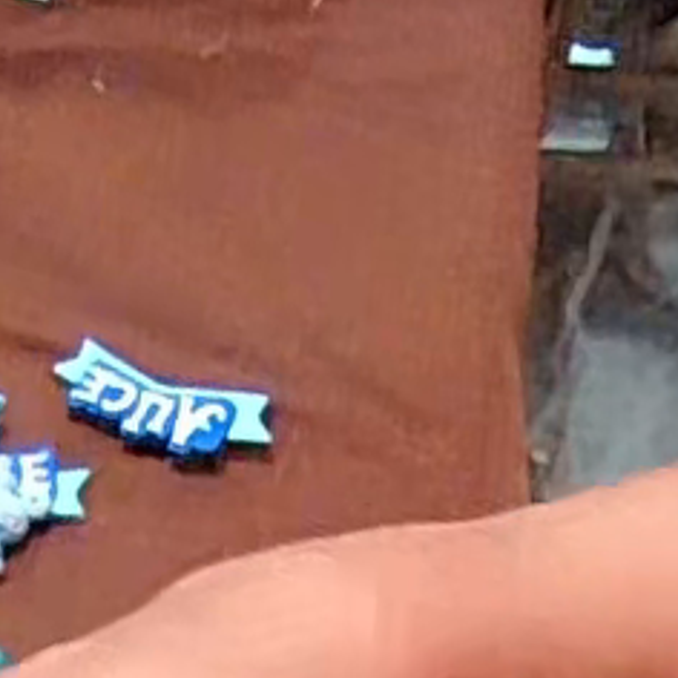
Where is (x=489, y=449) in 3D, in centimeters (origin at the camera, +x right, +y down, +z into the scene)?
(4.0, 2.9, 45.3)

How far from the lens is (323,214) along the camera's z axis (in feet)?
1.62

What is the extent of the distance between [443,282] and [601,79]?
0.72 meters

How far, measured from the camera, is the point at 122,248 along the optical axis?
19.23 inches

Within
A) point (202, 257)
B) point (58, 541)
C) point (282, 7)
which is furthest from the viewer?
point (282, 7)

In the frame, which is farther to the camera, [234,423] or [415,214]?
[415,214]

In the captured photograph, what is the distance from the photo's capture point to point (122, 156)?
20.13 inches

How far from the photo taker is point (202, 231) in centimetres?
49.4

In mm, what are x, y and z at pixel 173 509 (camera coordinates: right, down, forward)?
(-44, 45, 437)

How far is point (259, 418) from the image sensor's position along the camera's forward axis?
44.0 cm

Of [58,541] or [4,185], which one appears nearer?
[58,541]

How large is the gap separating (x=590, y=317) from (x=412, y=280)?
2.797 ft

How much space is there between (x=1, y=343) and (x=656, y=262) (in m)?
0.88

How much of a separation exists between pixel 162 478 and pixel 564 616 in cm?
15.1

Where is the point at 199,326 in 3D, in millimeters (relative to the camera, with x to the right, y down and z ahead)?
(-40, -4, 473)

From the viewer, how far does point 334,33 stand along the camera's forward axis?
54.4 centimetres

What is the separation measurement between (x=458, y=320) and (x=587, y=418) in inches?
31.26

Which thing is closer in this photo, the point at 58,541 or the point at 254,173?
the point at 58,541

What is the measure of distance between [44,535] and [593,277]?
0.90 m

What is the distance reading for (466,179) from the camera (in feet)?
1.63

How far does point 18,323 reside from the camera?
0.47 m

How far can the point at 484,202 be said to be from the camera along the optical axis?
490 mm

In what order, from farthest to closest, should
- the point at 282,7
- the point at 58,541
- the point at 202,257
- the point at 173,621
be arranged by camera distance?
the point at 282,7, the point at 202,257, the point at 58,541, the point at 173,621
